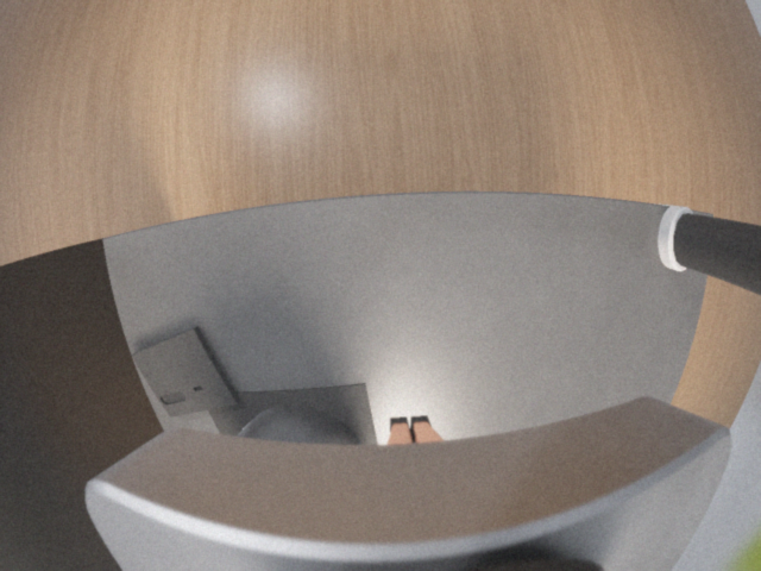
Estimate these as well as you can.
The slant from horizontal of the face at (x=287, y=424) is 81°.
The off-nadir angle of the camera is 16°.
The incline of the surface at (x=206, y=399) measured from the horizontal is 0°.
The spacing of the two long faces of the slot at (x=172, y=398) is 1.6 centimetres.
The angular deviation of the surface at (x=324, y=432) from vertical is 10°.
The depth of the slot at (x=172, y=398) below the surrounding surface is 0.5 centimetres.
